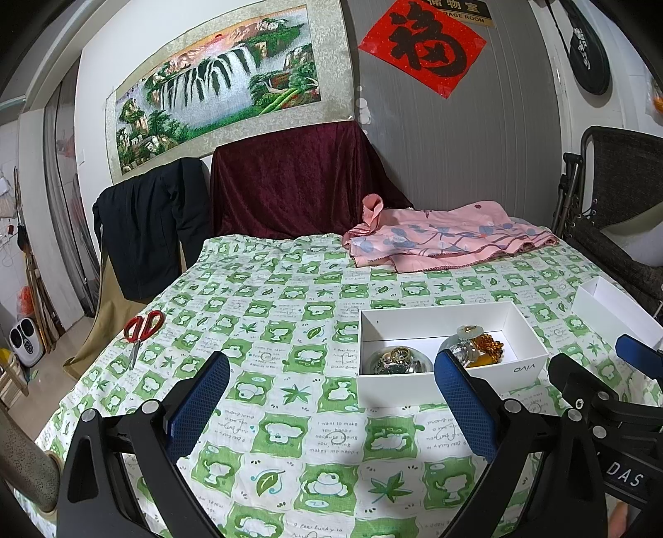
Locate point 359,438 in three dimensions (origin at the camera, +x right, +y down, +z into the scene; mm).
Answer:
(22, 130, 182)

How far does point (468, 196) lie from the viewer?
28.73 inches

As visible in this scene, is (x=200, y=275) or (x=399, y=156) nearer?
(x=200, y=275)

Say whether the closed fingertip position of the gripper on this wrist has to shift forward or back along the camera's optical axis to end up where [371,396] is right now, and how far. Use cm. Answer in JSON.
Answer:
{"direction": "forward", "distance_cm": 7.0}

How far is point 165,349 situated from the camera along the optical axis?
300mm

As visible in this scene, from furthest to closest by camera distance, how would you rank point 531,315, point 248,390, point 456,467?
point 531,315 > point 248,390 > point 456,467

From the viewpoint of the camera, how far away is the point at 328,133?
21.02 inches

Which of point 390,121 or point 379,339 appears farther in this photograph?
point 390,121

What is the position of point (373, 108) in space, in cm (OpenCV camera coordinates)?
(12.7, -54.0, 65.3)

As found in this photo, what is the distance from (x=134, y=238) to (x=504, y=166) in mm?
1320

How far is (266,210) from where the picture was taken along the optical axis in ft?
2.094

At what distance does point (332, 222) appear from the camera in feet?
2.035

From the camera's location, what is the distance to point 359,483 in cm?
14.5

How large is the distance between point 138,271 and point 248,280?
614 mm

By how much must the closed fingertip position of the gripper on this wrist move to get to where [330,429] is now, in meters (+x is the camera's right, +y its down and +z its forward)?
(-0.002, 0.092, 0.062)

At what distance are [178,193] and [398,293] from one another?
2.560 feet

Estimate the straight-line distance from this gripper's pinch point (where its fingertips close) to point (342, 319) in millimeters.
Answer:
204

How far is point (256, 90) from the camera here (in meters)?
0.628

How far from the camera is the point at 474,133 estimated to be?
0.627 m

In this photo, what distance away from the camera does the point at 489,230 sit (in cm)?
51.5

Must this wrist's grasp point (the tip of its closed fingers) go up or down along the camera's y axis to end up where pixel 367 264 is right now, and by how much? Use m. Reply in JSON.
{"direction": "up", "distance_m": 0.066}

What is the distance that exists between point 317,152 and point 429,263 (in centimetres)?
37.3

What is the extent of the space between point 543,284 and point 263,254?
58.2 cm

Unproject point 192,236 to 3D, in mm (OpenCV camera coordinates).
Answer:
(-471, -154, 758)

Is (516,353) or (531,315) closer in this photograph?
(516,353)

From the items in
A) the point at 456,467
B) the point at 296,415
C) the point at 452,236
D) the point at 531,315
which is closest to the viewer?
the point at 456,467

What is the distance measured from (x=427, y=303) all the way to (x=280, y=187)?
46.5 cm
